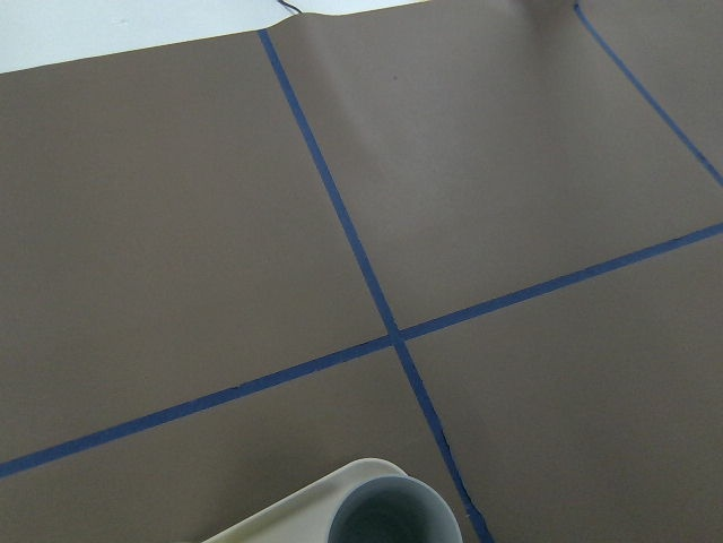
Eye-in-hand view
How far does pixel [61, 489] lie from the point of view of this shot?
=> 361 millimeters from the camera.
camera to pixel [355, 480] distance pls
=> It's about 377 millimeters away.
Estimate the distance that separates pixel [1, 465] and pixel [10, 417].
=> I get 33 millimeters.
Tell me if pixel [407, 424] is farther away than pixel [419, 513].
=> yes
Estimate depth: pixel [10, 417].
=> That's 380 millimeters.
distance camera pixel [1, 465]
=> 365 millimeters, roughly.
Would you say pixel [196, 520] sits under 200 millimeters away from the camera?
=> no
